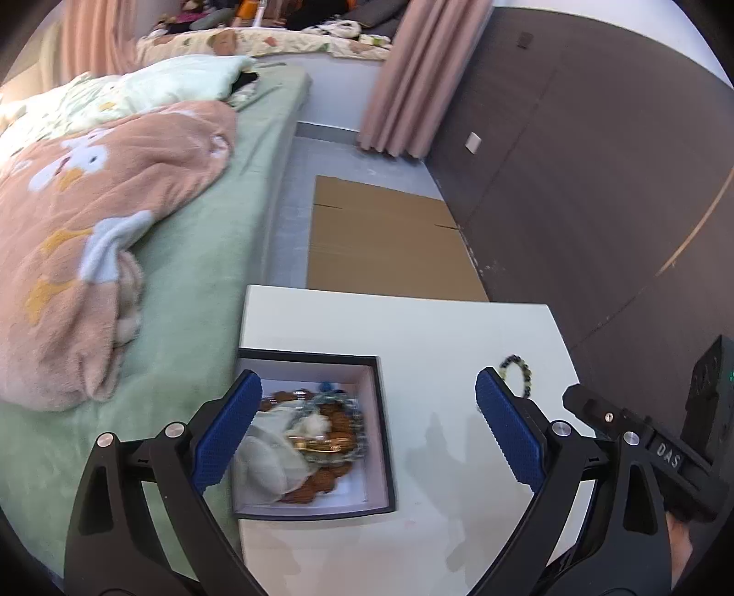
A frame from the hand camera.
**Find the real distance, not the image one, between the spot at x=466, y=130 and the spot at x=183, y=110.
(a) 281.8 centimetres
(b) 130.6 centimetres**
b

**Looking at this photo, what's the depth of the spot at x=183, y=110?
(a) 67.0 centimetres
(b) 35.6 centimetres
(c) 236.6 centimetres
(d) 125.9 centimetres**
b

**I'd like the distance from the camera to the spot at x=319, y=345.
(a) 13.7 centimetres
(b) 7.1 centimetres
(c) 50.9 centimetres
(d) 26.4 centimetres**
d

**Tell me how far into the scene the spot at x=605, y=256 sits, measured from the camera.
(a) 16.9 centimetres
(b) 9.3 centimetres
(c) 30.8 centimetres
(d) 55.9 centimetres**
d

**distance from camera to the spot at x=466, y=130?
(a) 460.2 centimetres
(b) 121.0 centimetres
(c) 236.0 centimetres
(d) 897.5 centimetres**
b

